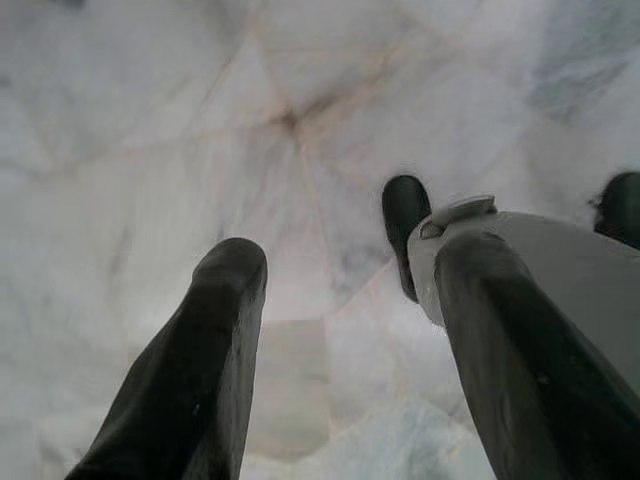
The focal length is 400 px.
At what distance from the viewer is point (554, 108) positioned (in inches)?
22.13

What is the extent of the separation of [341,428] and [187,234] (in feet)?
1.318

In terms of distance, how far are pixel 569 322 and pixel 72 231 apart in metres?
0.715

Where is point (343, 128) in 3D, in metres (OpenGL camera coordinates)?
(0.033, 0.165, -0.578)

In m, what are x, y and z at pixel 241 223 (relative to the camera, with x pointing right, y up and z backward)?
(-0.120, 0.030, -0.613)

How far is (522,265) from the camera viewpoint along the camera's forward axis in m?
0.081

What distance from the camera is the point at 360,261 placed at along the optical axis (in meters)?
0.607

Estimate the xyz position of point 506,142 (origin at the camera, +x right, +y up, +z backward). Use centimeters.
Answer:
(26.7, 14.5, -57.2)

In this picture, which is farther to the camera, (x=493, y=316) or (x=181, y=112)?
(x=181, y=112)

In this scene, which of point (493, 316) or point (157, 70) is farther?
point (157, 70)

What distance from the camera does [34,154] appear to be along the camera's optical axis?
612 mm

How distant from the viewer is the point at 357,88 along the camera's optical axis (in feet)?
1.864

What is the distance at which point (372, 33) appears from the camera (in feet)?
1.820

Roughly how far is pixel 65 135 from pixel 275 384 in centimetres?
50.7

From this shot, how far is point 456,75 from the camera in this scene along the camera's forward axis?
56.0 cm

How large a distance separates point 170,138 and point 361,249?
331mm

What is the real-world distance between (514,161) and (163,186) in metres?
0.522

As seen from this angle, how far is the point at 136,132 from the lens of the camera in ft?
1.960

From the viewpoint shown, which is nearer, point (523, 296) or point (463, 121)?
point (523, 296)

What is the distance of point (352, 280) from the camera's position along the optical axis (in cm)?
61.3

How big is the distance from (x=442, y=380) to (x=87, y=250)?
603mm
